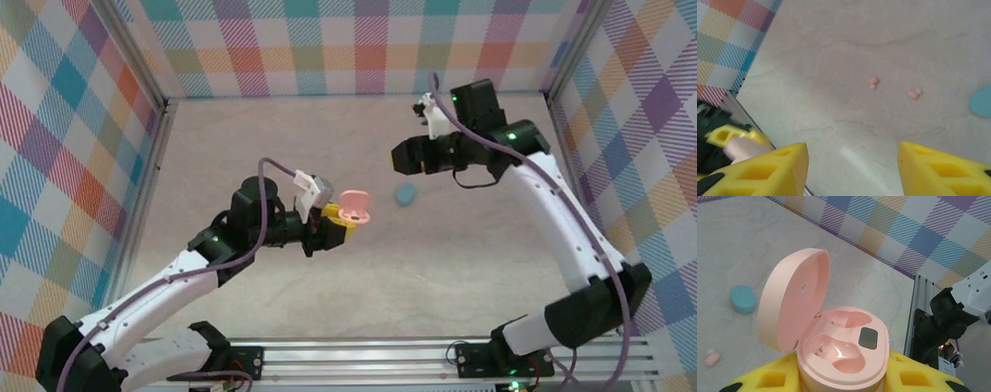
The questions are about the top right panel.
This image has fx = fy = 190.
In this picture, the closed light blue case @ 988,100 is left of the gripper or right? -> Right.
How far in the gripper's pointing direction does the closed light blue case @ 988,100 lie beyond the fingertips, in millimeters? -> Looks like 172 mm.
